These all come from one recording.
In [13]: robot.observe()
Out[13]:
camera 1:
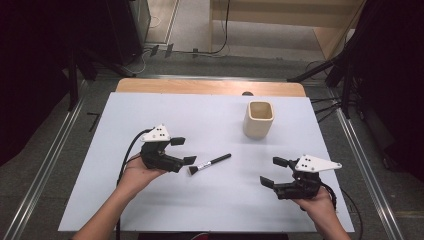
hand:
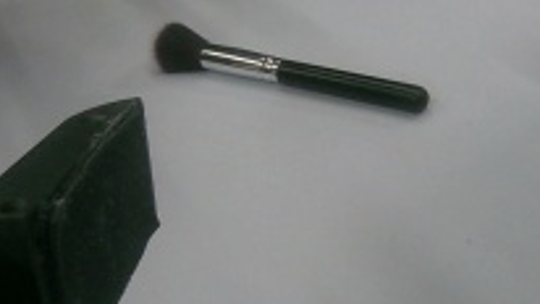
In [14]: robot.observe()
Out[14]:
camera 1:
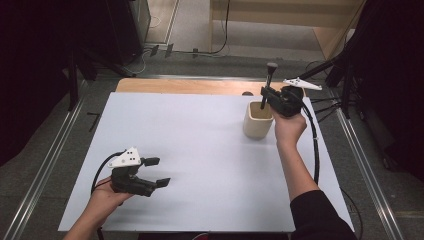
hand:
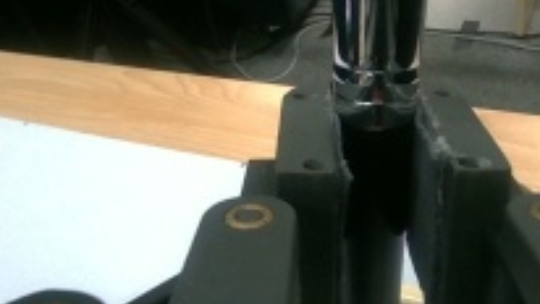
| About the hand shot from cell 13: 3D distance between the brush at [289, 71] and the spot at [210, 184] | 2.7 inches. |
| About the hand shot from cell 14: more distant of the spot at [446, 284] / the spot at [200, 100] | The spot at [200, 100]. |
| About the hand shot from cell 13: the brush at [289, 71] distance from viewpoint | 10.8 inches. |
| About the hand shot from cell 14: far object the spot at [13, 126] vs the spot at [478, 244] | The spot at [13, 126]. |
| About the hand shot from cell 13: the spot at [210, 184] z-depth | 9.7 inches. |
